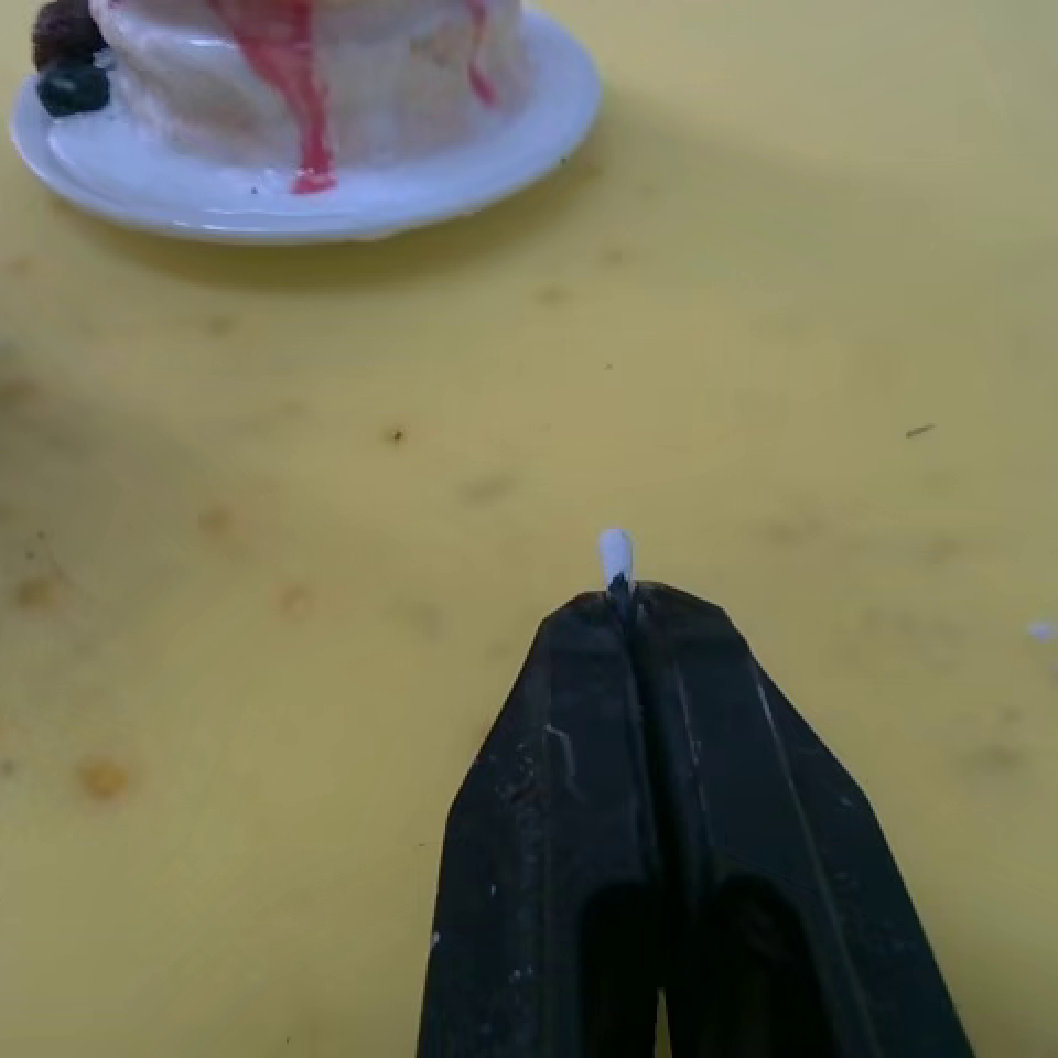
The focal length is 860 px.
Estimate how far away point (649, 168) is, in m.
0.19
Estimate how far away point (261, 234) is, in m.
0.15
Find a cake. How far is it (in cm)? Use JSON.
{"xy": [309, 89], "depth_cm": 14.8}
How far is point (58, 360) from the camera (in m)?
0.15
